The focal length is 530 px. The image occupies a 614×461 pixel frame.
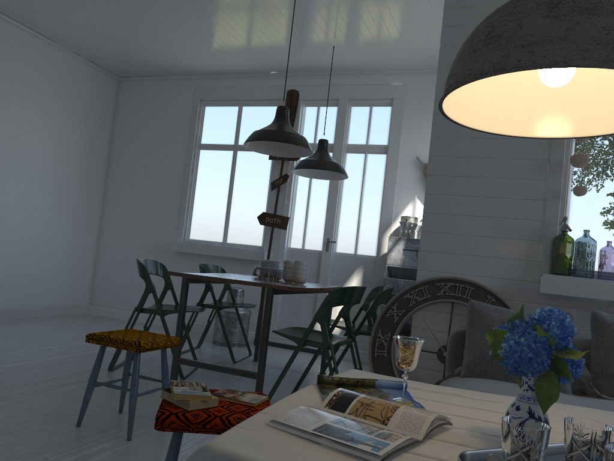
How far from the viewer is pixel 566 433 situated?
113cm

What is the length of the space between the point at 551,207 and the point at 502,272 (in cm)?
57

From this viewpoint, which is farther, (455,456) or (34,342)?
(34,342)

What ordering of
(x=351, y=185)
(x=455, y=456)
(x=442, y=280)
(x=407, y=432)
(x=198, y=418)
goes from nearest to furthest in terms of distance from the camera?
(x=455, y=456) → (x=407, y=432) → (x=198, y=418) → (x=442, y=280) → (x=351, y=185)

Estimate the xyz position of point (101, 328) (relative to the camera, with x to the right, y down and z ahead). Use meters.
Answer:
(-2.65, 1.14, 6.83)

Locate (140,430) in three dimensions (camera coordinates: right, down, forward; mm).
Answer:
(-1012, 1149, 3221)

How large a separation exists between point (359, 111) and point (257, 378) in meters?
4.09

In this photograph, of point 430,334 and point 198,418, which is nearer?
point 198,418

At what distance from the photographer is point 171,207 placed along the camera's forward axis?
775 centimetres

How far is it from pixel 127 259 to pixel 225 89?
2887 millimetres

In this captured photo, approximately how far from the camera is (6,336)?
5.64 meters

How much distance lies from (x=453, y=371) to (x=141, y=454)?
194 centimetres

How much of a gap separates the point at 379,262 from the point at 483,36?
17.6 feet

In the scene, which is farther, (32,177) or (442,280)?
(32,177)

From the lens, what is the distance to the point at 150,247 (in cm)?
781

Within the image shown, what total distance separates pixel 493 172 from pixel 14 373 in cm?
402

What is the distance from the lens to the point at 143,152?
800 cm

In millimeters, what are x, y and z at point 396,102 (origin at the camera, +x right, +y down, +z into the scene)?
(1119, -1722, 6679)

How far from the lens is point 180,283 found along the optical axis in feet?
24.9

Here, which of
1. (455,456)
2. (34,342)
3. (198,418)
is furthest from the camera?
(34,342)

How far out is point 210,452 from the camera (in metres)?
1.07

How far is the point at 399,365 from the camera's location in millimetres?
1608

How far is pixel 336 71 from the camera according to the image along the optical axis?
22.9ft
